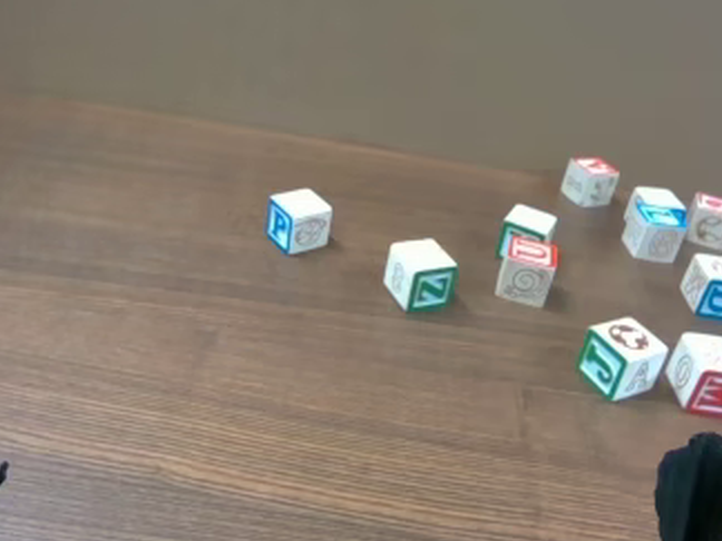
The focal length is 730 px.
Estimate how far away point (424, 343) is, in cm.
40.2
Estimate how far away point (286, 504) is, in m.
0.299
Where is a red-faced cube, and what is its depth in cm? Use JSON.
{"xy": [714, 377], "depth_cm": 37.3}
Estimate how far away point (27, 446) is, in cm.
30.6
